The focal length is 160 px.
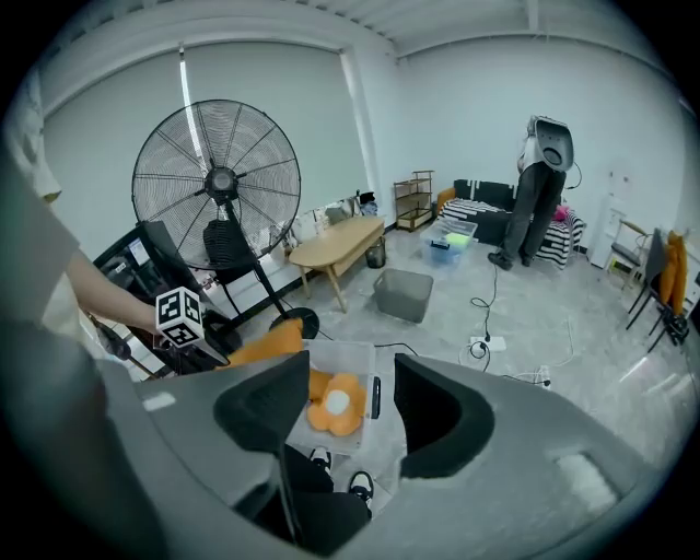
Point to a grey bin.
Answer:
[401,293]

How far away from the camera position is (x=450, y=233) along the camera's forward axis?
1.608 meters

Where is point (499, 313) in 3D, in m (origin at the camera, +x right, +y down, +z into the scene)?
(1.001, 0.271, 0.879)

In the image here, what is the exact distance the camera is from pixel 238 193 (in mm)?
624

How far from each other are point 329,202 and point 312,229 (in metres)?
0.372

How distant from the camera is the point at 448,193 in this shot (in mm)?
1885

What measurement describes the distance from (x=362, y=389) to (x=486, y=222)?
197.4cm

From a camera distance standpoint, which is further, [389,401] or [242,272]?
[242,272]

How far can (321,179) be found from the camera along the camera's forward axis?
155.8 cm

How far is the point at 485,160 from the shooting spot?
1.522 meters

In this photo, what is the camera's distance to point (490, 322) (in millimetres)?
854

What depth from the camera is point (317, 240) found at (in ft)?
4.458

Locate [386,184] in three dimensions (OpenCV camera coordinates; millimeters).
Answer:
(458, -1153, 1959)

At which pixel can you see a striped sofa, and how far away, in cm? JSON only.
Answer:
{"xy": [480, 209], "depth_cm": 153.5}

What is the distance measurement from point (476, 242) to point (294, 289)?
2096mm

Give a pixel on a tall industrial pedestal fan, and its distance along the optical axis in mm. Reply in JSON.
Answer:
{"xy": [216, 182], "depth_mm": 525}

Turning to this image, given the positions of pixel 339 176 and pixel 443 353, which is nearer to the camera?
pixel 443 353

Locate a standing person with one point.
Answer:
(537, 191)

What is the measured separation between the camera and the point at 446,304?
1070 millimetres

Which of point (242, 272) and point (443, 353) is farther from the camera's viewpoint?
point (242, 272)

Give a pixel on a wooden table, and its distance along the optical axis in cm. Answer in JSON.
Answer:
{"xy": [335, 246], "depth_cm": 116.7}

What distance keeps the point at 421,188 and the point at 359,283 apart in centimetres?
197.4
